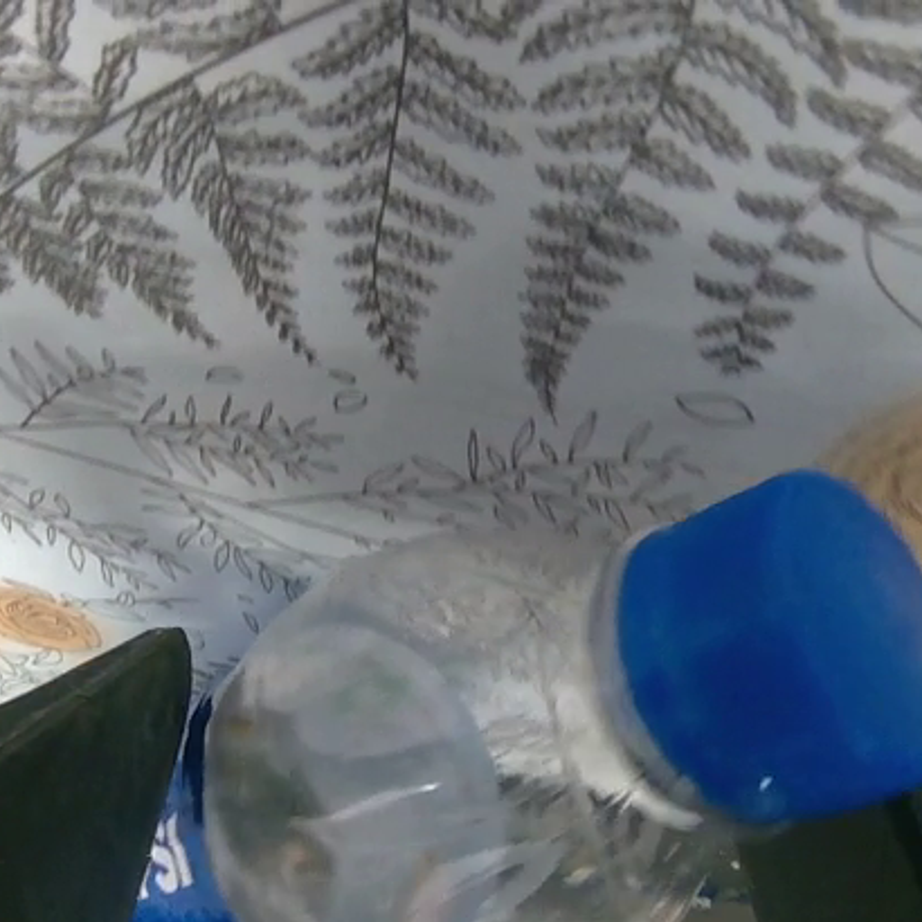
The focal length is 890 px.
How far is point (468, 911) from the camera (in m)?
0.097
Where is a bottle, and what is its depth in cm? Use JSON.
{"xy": [493, 752], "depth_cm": 9.3}
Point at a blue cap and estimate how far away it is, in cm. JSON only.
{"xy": [781, 628], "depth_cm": 7.7}
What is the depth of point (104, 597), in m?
0.174
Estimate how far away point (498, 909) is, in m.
0.097
